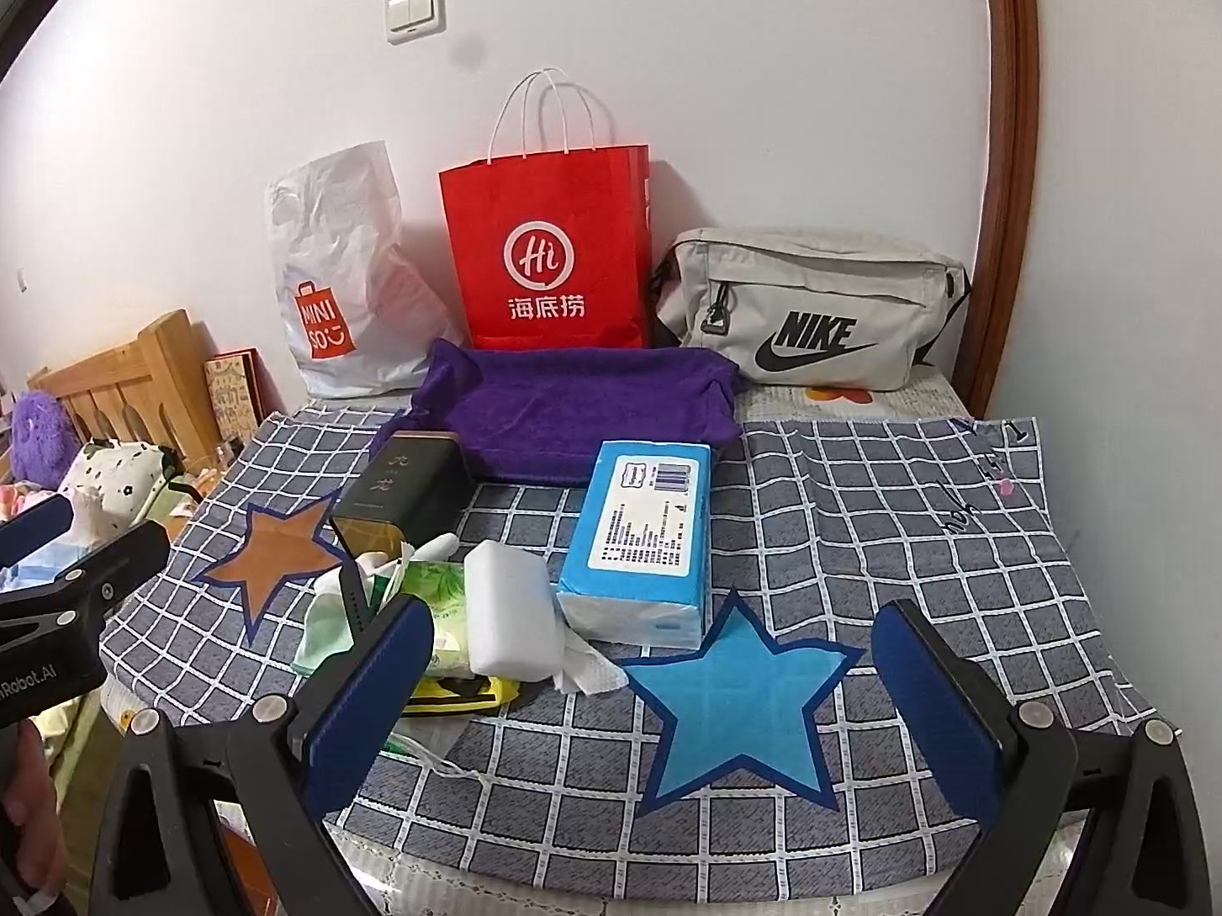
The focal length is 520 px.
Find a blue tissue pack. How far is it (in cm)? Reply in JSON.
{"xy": [635, 571], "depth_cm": 31.9}
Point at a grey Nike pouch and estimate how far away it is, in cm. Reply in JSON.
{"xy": [799, 305], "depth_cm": 55.3}
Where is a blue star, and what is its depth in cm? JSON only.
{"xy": [733, 704], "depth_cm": 29.2}
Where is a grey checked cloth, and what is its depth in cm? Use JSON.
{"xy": [832, 518], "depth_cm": 41.8}
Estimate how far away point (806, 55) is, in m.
0.49
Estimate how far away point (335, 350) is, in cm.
55.5
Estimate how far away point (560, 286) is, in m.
0.58
